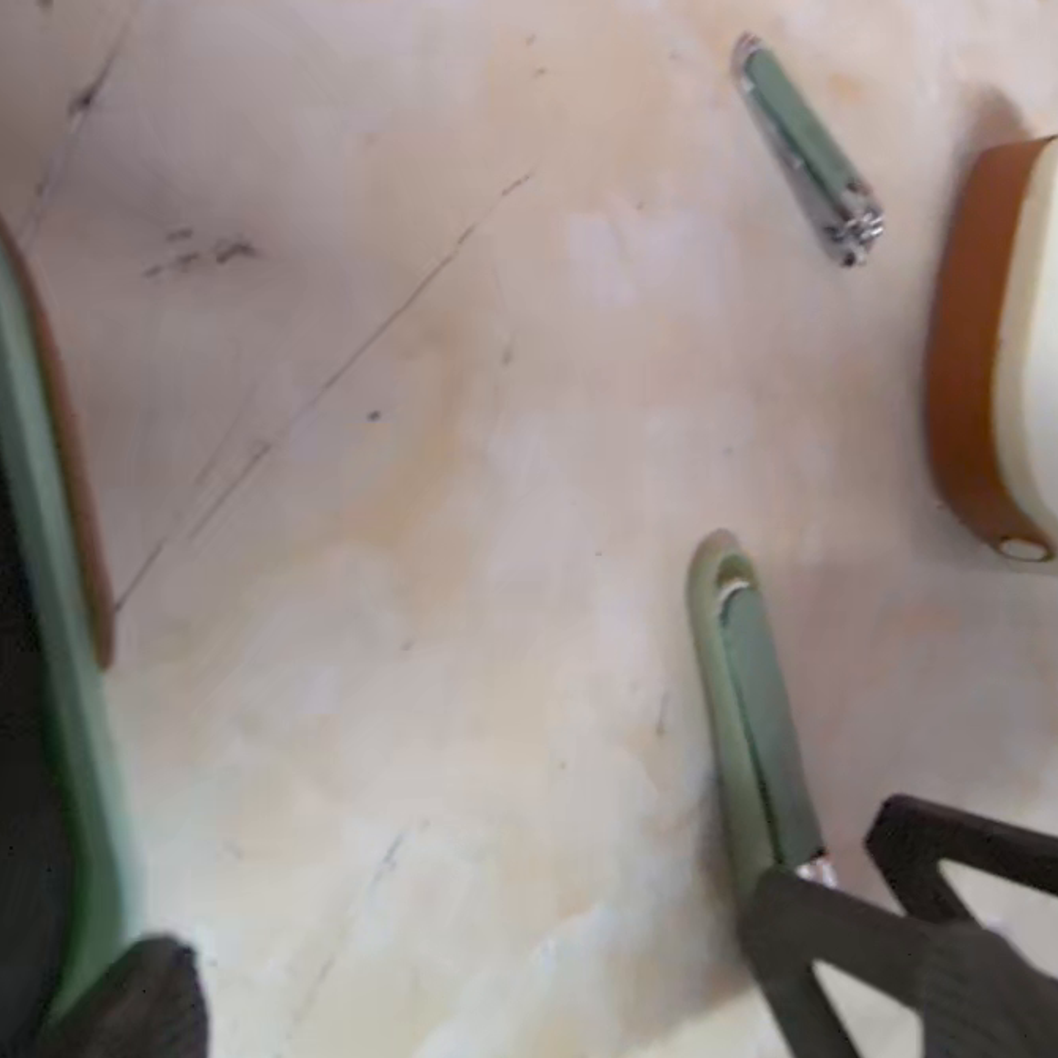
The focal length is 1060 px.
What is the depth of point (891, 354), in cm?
27.0
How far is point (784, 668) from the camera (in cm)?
23.3
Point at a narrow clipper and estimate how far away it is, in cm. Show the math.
Pixel: (834, 196)
Edges: (748, 34), (867, 256)
Span in pixels = √((867 − 748)² + (256 − 34)²) = 252 px
Real span ≈ 5.9 cm
Depth = focal length × real span ÷ span in pixels = 1060 × 5.9 ÷ 252 = 24.8 cm
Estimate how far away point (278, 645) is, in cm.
14.4
